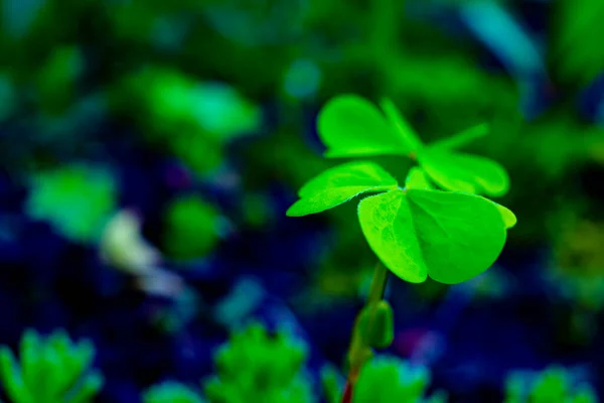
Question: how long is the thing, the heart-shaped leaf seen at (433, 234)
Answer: 1.4cm

